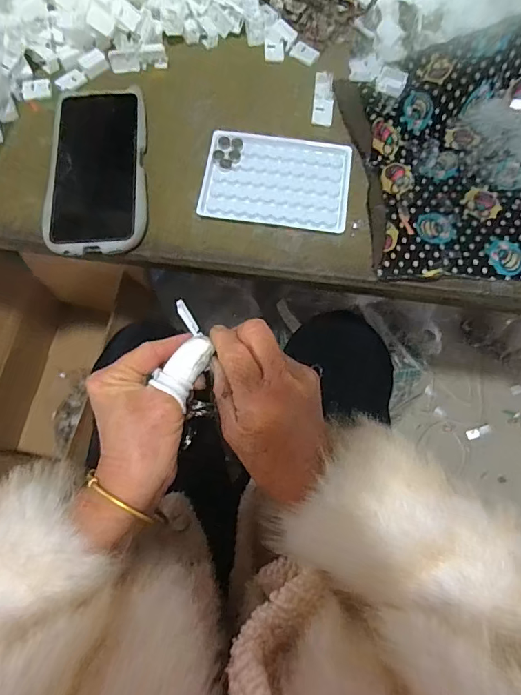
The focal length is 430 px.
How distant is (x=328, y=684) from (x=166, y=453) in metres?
0.152

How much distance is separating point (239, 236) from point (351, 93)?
19.2 centimetres

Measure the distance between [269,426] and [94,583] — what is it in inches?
5.37

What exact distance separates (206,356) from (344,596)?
0.578 ft

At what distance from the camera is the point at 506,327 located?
992 mm

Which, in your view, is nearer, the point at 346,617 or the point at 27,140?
the point at 346,617

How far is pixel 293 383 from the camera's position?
0.263 metres

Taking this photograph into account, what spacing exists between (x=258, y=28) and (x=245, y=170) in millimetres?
176

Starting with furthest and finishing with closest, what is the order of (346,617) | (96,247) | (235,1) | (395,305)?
(395,305) → (235,1) → (96,247) → (346,617)

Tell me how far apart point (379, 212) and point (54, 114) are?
317 millimetres

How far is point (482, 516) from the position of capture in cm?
28.0

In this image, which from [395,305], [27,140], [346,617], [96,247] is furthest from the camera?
[395,305]

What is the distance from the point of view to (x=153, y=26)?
43.6 cm

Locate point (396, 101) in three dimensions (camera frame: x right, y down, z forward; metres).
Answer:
(0.130, -0.235, 0.413)

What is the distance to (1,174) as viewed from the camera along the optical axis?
39.7 cm

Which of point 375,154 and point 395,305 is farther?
point 395,305

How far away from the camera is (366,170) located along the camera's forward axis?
39.8 cm

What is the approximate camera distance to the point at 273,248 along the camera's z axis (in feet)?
1.236

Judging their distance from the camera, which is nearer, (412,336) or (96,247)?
(96,247)

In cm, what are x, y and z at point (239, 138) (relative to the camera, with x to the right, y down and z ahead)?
(-2.0, -19.5, 40.4)

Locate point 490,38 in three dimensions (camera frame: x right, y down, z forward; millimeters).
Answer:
(211, -284, 398)

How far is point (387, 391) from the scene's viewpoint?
60.8 centimetres

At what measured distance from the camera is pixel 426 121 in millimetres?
413
